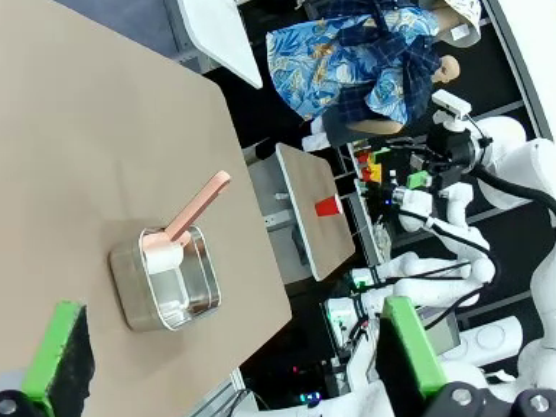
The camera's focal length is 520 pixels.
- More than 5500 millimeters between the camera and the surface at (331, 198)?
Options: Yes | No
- No
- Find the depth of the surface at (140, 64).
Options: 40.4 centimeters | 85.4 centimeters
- 85.4 centimeters
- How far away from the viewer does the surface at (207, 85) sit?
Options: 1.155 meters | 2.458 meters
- 1.155 meters
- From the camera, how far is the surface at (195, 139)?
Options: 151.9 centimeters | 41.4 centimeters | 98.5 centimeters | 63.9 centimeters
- 98.5 centimeters
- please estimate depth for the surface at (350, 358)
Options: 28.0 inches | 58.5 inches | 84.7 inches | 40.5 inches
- 84.7 inches
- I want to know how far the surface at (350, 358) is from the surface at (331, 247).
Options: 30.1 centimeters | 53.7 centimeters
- 53.7 centimeters
